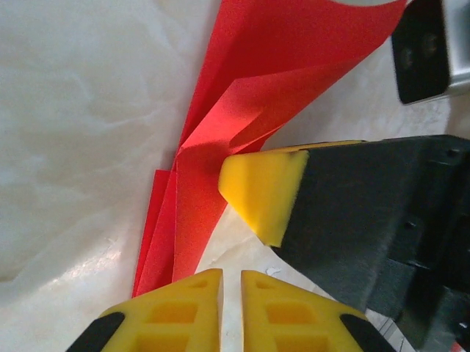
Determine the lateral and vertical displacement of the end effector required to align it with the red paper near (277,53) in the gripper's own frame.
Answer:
That's 2.1cm right and 6.6cm up.
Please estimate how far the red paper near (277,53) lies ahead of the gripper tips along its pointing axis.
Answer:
Estimated 7.7cm.
